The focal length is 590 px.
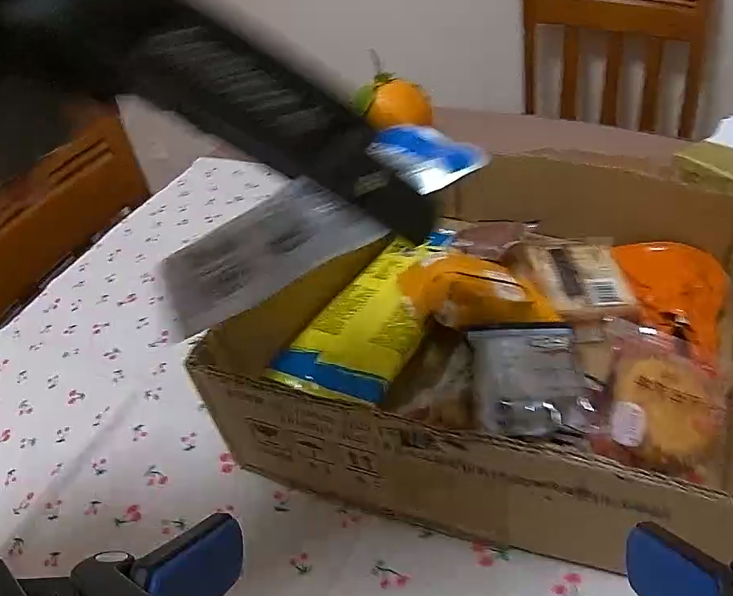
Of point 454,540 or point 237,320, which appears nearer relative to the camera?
point 454,540

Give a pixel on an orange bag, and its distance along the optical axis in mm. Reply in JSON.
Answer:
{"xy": [682, 292], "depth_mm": 317}

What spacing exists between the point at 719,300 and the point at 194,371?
30.0 cm

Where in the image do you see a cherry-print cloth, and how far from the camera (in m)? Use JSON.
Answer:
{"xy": [80, 397], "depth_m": 0.382}

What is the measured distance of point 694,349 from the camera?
27.7 centimetres

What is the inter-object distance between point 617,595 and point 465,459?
9.9cm

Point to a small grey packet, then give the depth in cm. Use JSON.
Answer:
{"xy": [522, 381], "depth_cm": 25.9}

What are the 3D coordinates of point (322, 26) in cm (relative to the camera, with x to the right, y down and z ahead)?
(-12.4, -68.3, 139.6)

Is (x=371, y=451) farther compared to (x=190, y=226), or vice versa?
(x=190, y=226)

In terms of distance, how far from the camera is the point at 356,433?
0.23 m

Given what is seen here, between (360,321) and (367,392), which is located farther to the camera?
(360,321)

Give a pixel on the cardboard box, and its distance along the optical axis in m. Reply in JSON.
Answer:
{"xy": [498, 485], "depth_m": 0.215}

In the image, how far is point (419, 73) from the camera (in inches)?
53.55

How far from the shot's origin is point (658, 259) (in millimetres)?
355

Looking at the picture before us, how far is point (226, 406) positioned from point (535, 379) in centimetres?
14.2

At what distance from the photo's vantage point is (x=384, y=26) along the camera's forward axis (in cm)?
132.2

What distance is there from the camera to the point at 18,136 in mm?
129

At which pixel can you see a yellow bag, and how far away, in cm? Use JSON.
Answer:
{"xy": [361, 324], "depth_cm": 33.4}

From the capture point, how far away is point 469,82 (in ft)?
4.31

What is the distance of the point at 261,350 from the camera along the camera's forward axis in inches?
12.38

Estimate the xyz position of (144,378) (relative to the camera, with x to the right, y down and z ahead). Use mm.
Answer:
(-151, 50, 384)

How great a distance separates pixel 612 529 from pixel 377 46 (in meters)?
1.36
